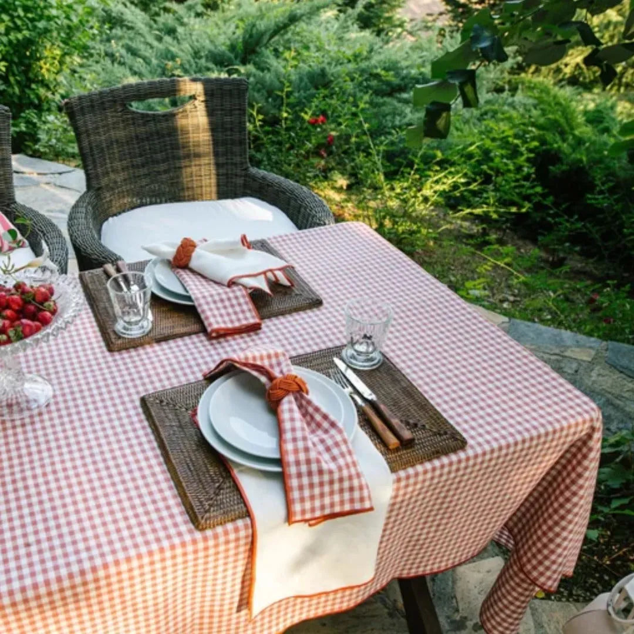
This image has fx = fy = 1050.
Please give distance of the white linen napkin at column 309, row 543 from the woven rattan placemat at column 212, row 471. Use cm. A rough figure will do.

They're about 18 cm apart.

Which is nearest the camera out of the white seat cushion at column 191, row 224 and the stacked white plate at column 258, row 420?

Looks like the stacked white plate.

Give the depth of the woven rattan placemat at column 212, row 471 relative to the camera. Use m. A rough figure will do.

I'd say 1.57 m.

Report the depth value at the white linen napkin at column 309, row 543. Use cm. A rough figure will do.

It's 156 cm away.

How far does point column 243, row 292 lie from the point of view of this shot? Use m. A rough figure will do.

Approximately 1.94 m.

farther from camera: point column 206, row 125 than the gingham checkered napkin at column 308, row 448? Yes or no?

Yes.

